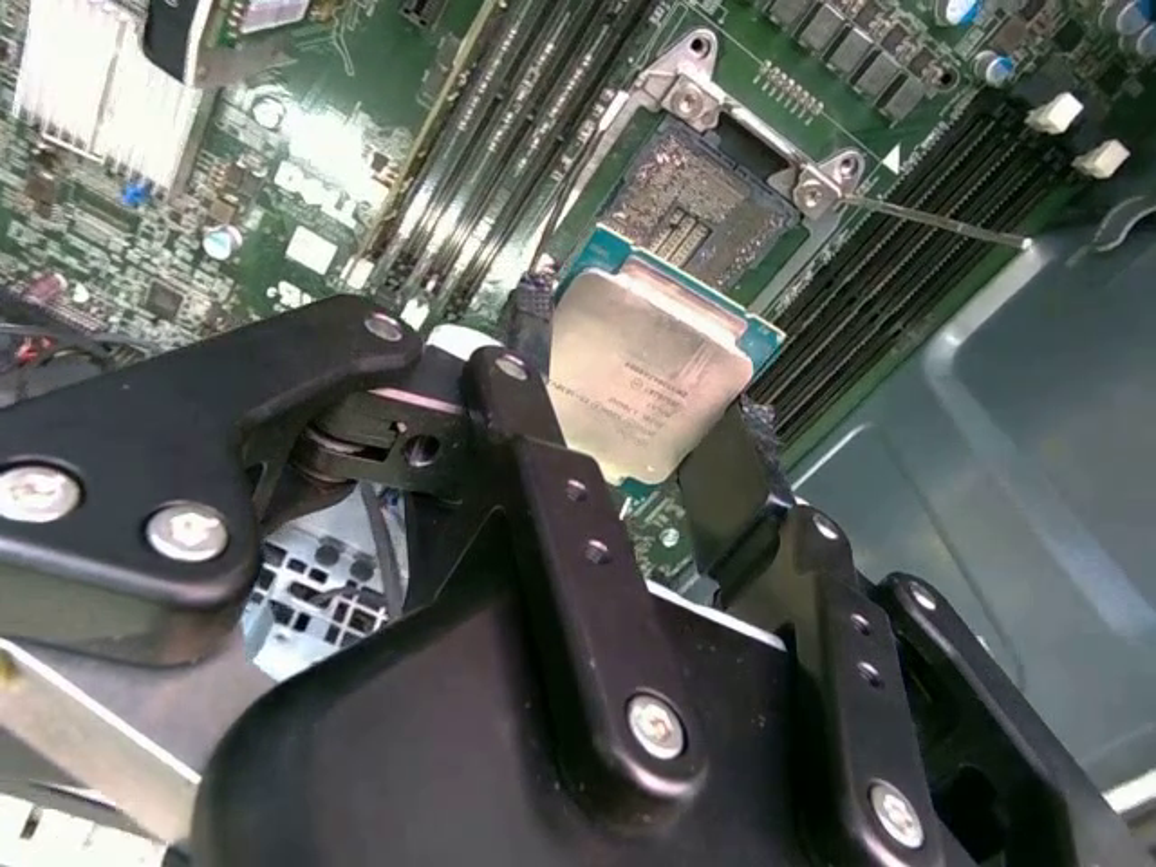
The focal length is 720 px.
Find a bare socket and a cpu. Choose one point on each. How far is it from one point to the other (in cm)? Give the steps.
Bare socket: at (708, 197), depth ≈ 21.5 cm
Cpu: at (649, 371), depth ≈ 14.5 cm
Difference in the image plane ≈ 6.3 cm
Depth difference = 21.5 − 14.5 = 7.0 cm
Straight-line distance = √(difference in the image plane² + depth difference²) = √(6.3² + 7.0²) = 9.4 cm
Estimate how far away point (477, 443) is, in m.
0.100
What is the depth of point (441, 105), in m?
0.204
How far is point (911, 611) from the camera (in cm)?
10.8
